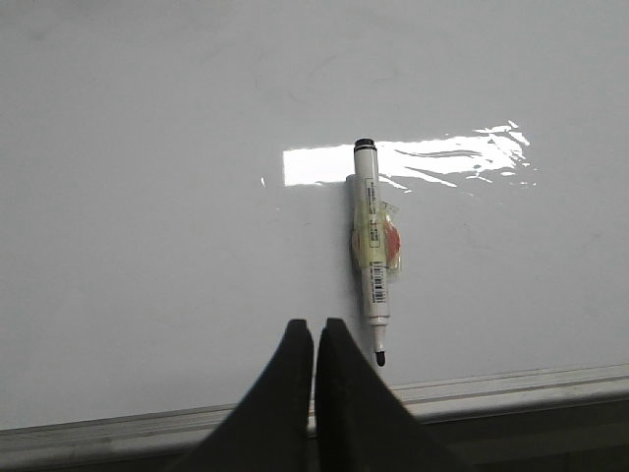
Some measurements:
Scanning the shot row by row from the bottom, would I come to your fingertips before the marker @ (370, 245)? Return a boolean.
True
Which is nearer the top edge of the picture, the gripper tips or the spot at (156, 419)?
The gripper tips
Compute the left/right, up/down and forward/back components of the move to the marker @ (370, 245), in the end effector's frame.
3.5 centimetres right; 4.4 centimetres down; 16.3 centimetres forward
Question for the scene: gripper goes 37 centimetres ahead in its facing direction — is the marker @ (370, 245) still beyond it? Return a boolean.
False
